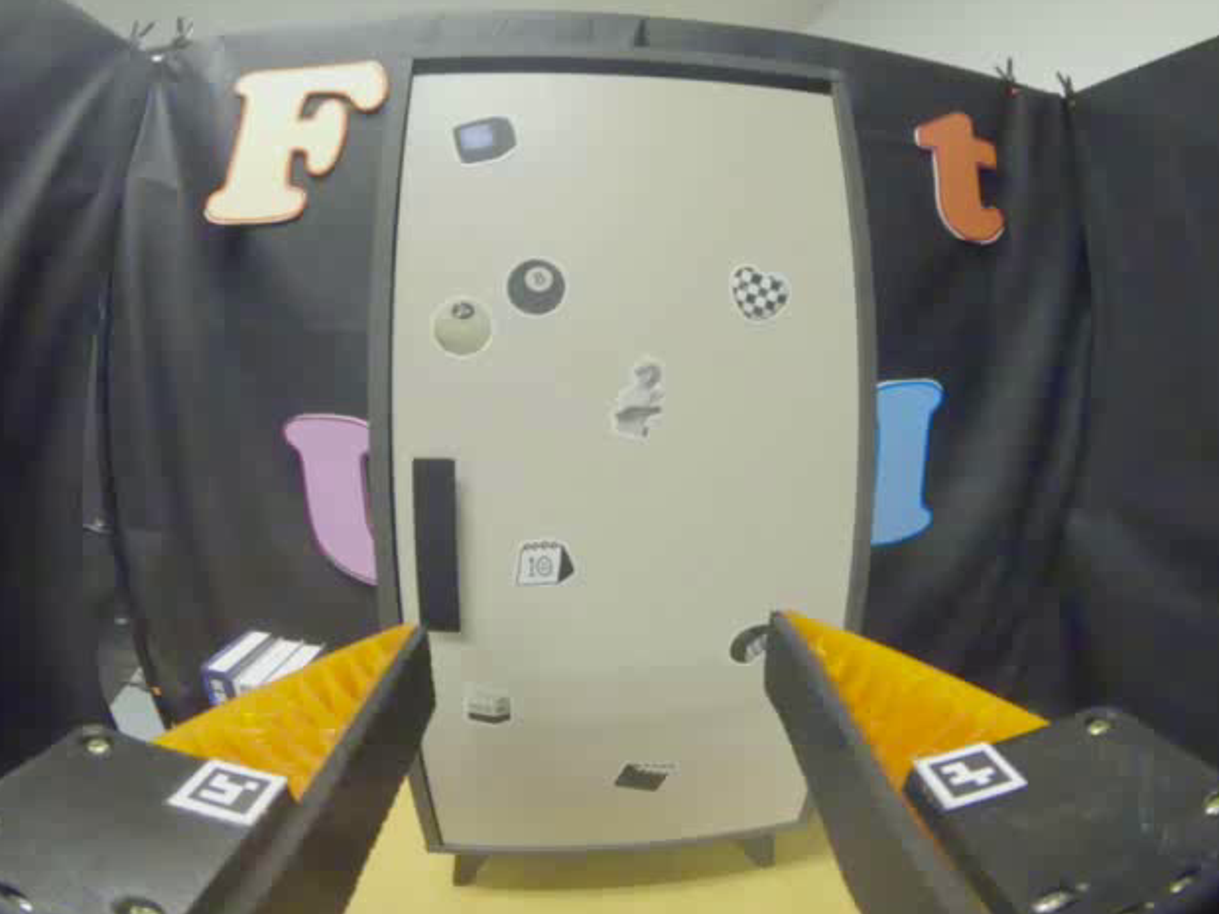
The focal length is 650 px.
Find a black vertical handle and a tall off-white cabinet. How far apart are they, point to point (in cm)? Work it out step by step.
Black vertical handle: at (436, 542), depth ≈ 44.5 cm
Tall off-white cabinet: at (627, 471), depth ≈ 46.0 cm
Offset in the image plane ≈ 15.1 cm
Depth offset = 46.0 - 44.5 = 1.5 cm
Total distance = √(offset in the image plane² + depth offset²) = √(15.1² + 1.5²) = 15.2 cm
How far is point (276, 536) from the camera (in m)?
0.875
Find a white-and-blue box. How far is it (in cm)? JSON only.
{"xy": [256, 662], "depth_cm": 62.1}
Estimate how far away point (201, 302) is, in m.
0.881
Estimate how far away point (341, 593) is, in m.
0.878
